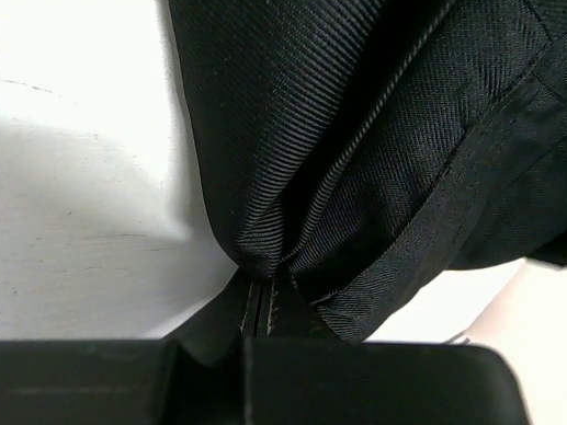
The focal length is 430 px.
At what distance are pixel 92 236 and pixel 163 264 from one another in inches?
0.99

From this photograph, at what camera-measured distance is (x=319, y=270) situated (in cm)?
13.7

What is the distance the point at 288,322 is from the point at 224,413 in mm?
34

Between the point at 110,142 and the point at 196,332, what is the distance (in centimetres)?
4.0

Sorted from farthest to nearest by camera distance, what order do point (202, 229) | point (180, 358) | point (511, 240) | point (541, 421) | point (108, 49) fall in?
point (541, 421) > point (511, 240) > point (202, 229) > point (108, 49) > point (180, 358)

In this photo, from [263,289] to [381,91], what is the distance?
0.057 meters

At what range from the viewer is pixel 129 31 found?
0.238 feet

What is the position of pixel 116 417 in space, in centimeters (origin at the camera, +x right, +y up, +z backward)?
(-1.2, -1.5, -3.0)

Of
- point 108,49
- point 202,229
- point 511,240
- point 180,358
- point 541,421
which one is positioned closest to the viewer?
point 180,358

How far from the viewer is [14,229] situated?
8.2cm

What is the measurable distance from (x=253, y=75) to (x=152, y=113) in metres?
0.021

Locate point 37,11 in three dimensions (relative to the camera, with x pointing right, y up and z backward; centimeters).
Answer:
(-3.6, 2.9, -6.3)

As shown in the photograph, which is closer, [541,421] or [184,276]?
[184,276]

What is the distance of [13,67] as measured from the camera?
0.213ft

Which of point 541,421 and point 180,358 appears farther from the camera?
point 541,421

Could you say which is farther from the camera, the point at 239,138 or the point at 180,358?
the point at 239,138

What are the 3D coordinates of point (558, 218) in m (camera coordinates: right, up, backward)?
(0.137, -0.003, -0.212)

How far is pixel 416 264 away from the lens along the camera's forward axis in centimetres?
15.8

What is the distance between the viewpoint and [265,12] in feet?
0.249

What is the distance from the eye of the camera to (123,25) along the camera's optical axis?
0.071m

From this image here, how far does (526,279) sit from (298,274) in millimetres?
649

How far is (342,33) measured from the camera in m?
0.085

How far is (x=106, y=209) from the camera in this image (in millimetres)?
93
